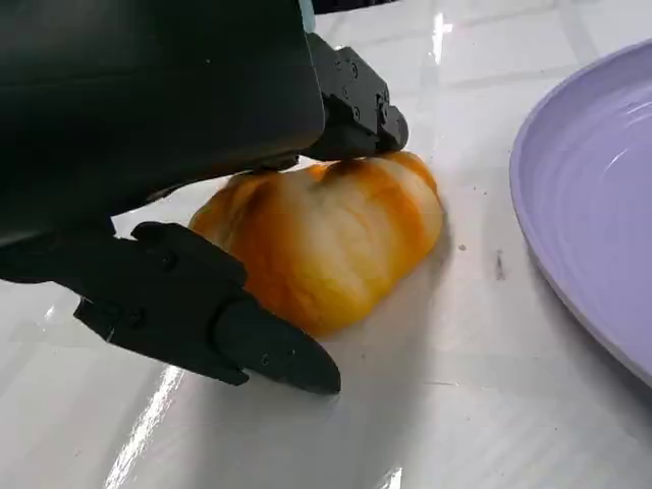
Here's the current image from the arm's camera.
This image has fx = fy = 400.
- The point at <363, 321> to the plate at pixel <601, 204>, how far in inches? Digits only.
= 3.9
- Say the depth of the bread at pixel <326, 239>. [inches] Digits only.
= 5.1
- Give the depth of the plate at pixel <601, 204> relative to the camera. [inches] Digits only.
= 5.9
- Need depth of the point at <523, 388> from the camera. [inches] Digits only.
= 4.7
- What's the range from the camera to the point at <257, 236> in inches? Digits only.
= 5.1
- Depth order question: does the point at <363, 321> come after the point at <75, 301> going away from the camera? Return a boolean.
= false
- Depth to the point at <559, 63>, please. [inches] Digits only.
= 9.1
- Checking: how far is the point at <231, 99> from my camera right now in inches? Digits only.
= 2.8
